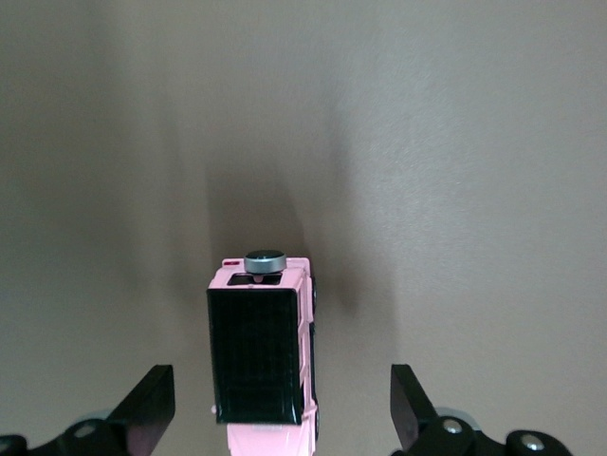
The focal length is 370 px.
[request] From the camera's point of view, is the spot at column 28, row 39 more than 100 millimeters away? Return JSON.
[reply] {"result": true}
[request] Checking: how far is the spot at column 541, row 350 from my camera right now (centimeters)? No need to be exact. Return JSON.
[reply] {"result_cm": 21}
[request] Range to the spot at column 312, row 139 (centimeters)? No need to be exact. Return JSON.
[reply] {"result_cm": 20}
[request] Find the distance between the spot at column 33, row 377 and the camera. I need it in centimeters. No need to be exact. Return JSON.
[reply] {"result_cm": 24}
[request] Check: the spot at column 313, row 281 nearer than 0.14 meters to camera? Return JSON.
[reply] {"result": false}
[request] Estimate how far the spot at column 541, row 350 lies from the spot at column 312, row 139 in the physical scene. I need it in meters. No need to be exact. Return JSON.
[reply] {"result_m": 0.18}
